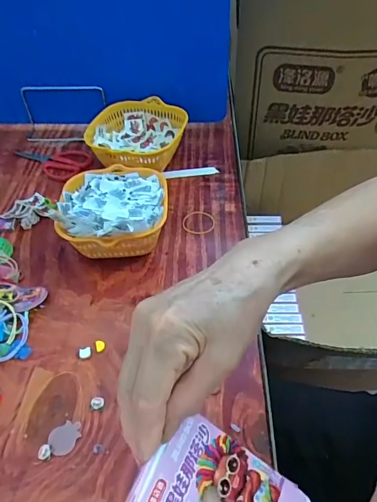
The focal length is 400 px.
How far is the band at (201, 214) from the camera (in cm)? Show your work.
Endpoints: (182, 223), (215, 223)
Real size ≈ 4.7 cm
Size in pixels = 215 - 182 = 33 px
Distance = focal length * real size / size in pixels = 400 * 4.7 / 33 = 57.0 cm
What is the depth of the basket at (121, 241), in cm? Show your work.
Endpoints: (54, 221), (166, 221)
Real size ≈ 14.5 cm
Size in pixels = 166 - 54 = 112 px
Distance = focal length * real size / size in pixels = 400 * 14.5 / 112 = 51.8 cm
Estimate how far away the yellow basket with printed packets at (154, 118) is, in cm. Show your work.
Endpoints: (84, 133), (183, 133)
Real size ≈ 16.1 cm
Size in pixels = 183 - 84 = 99 px
Distance = focal length * real size / size in pixels = 400 * 16.1 / 99 = 65.1 cm
